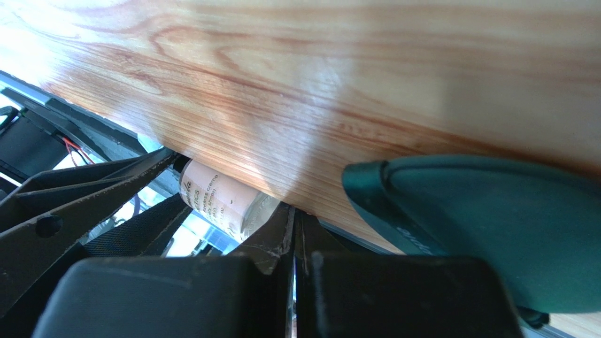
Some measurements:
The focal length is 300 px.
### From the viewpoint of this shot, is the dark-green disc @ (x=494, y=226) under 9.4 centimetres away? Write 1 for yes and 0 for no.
1

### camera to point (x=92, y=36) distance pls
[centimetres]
Estimated at 9.5 centimetres.

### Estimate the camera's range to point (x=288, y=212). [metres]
About 0.117 metres from the camera.

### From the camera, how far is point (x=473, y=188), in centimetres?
4.3 centimetres from the camera.

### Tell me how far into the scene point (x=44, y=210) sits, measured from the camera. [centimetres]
14.5 centimetres, roughly.

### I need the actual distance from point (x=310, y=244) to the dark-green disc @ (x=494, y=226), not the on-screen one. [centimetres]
About 4.9 centimetres.

